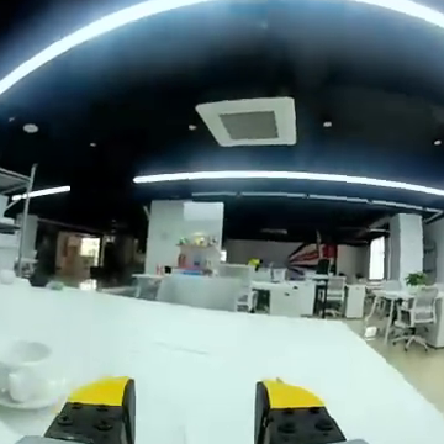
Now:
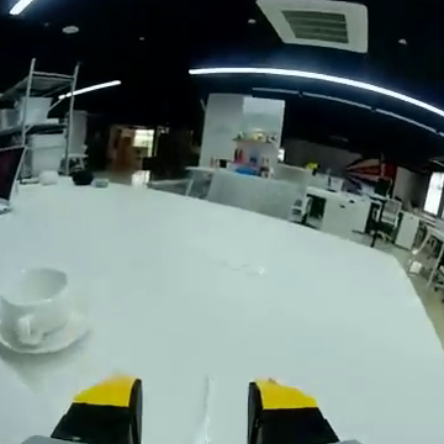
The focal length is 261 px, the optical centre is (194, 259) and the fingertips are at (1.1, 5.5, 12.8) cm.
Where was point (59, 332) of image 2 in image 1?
[42, 393]
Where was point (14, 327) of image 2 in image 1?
[2, 384]
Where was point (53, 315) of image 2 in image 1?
[37, 377]
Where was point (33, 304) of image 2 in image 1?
[21, 364]
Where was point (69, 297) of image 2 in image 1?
[50, 365]
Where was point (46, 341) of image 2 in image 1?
[31, 399]
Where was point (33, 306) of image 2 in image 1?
[21, 367]
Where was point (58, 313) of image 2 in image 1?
[41, 378]
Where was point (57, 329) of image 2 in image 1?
[40, 391]
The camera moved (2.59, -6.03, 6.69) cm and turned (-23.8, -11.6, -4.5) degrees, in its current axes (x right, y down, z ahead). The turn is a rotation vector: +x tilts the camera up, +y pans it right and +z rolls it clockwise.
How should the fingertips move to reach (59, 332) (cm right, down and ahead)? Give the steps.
Match in image 1: (42, 393)
Lens distortion: too large to triangulate
Depth by eye ≈ 29.9 cm
Right of the camera ≈ -17.6 cm
Down from the camera ≈ 9.5 cm
Offset = (right, down, depth) − fingertips = (-17.6, 9.5, 29.9) − (1.1, 5.5, 12.8) = (-18.7, 4.0, 17.1) cm
Would the fingertips close on that exact spot? no
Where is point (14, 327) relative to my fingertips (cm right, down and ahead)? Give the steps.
Match in image 1: (2, 384)
Lens distortion: too large to triangulate
Depth by eye ≈ 25.3 cm
Right of the camera ≈ -21.8 cm
Down from the camera ≈ 8.2 cm
Offset = (right, down, depth) − fingertips = (-21.8, 8.2, 25.3) − (1.1, 5.5, 12.8) = (-22.9, 2.7, 12.5) cm
Would the fingertips close on that exact spot? no
